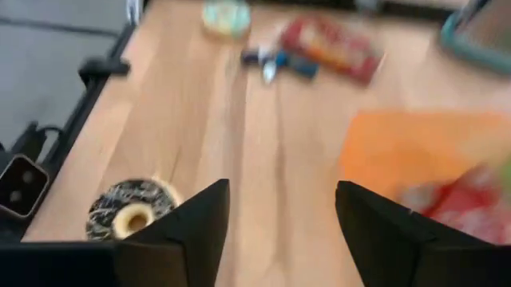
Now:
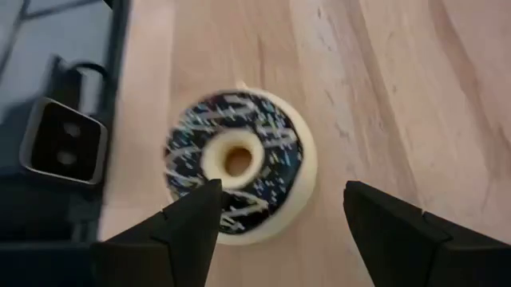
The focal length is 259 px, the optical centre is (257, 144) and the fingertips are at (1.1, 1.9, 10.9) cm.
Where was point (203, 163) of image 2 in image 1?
[115, 220]
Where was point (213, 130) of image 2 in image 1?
[127, 201]
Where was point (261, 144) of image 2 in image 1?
[153, 216]
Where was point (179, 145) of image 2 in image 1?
[101, 206]
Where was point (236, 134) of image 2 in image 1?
[141, 207]
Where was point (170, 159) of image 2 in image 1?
[93, 214]
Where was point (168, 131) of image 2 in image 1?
[96, 192]
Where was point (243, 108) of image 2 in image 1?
[151, 192]
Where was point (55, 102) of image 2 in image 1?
[24, 156]
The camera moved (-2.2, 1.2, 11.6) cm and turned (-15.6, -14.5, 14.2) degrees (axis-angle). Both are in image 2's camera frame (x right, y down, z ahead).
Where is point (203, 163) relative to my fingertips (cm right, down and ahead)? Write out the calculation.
Same point in image 1: (115, 220)
Lens distortion: small
With the camera's turn undone = (115, 220) rotated by (15.6, 14.5, -14.2) degrees = (207, 165)
Disparity in x = 207 - 203 = 4 px, too small to triangulate
Depth by eye ≈ 12.8 cm
Right of the camera = (x - centre x) × depth / focal length = (203 - 257) × 12.8 / 259 = -2.7 cm
Down from the camera = (y - centre y) × depth / focal length = (163 - 144) × 12.8 / 259 = 0.9 cm
Offset = (right, down, depth) - fingertips = (-2.7, 0.9, 12.8) - (1.1, 1.9, 10.9) = (-3.8, -1.0, 1.9) cm
If I closed now, would that point be between the fingertips? no
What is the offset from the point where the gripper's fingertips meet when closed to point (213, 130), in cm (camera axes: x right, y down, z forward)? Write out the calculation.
Same point in image 1: (127, 201)
Lens distortion: small, but the shift is too small to rely on once the turn is undone
Depth by eye ≈ 13.4 cm
Right of the camera = (x - centre x) × depth / focal length = (213 - 257) × 13.4 / 259 = -2.3 cm
Down from the camera = (y - centre y) × depth / focal length = (130 - 144) × 13.4 / 259 = -0.7 cm
Offset = (right, down, depth) - fingertips = (-2.3, -0.7, 13.4) - (1.1, 1.9, 10.9) = (-3.4, -2.6, 2.5) cm
If I closed now, would that point be between the fingertips? no
